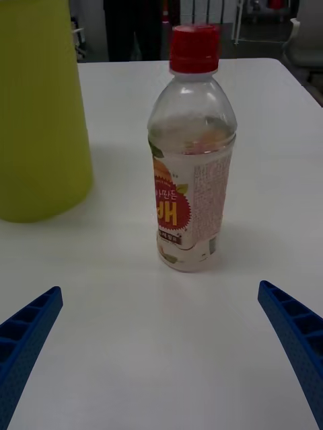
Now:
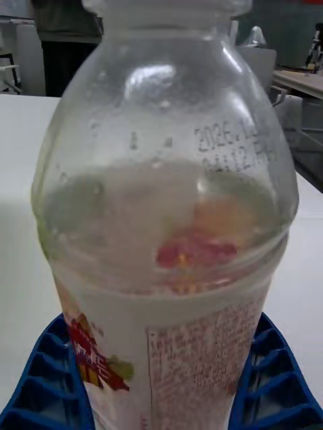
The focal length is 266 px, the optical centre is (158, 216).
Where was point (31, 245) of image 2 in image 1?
[121, 168]
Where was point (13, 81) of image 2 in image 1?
[78, 42]
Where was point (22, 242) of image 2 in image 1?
[116, 167]
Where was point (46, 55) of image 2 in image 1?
[107, 15]
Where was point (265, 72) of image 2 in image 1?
out of view
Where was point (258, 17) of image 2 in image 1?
out of view
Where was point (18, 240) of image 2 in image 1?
[113, 166]
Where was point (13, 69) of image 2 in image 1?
[78, 32]
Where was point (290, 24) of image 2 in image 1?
out of view
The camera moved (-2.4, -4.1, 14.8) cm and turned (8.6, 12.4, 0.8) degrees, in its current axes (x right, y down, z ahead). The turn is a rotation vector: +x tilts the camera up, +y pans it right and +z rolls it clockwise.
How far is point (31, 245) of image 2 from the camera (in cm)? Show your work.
Same point in image 1: (121, 168)
Lens distortion: small
Corrected for the turn = (121, 168) rotated by (-8.6, -12.4, -0.8) degrees = (60, 208)
Shift in y = 208 - 245 = -37 px
Pixels from centre = 208 - 216 = -8 px
Depth = (focal length × move down - pixels from centre × move ahead) / shift = (266 × (-4.1) - (-8) × 14.8) / (-37) = (-1090.6 - (-118.4)) / (-37) = -972.2 / (-37) = 26.3 cm
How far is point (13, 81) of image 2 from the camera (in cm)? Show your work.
Same point in image 1: (78, 42)
Lens distortion: too large to triangulate
Estimated depth ≈ 226.2 cm
